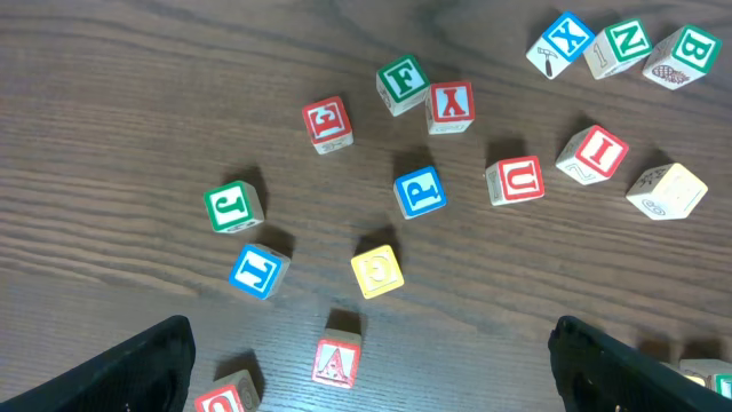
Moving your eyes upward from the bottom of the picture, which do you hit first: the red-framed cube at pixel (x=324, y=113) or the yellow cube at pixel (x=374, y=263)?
The yellow cube
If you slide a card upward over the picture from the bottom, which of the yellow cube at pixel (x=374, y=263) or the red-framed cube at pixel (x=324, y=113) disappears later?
The red-framed cube
